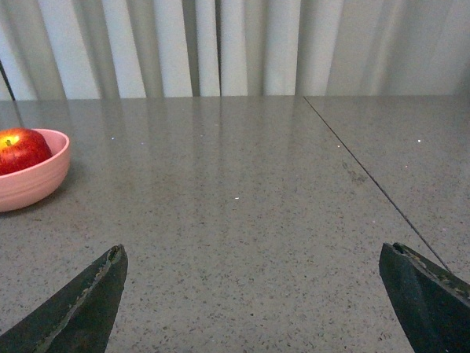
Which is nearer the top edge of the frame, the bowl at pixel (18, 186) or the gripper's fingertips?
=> The bowl at pixel (18, 186) is nearer the top of the frame than the gripper's fingertips.
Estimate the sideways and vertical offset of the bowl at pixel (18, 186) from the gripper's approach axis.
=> Move 192 mm left and 77 mm down.
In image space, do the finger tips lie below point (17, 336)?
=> No.
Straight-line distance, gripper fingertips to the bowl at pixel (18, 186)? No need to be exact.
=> 265 mm away.
